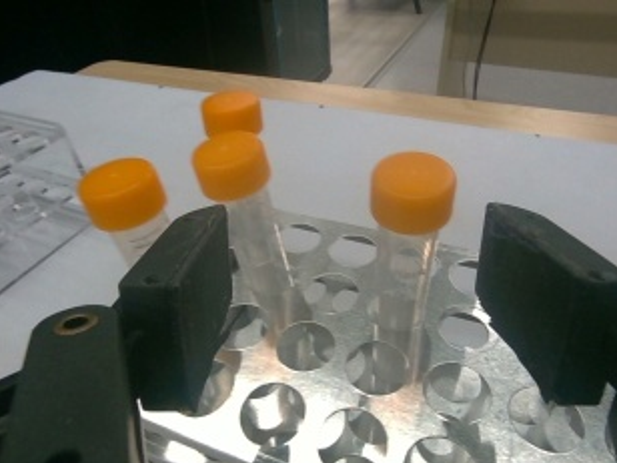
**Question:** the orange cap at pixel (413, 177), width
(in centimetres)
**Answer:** 2.0 cm.

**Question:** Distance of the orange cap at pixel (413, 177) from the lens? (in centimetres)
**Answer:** 10.7 cm.

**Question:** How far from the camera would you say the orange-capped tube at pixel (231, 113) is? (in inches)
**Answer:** 5.8 in.

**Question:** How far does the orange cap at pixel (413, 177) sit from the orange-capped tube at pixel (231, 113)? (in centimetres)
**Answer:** 7.2 cm.

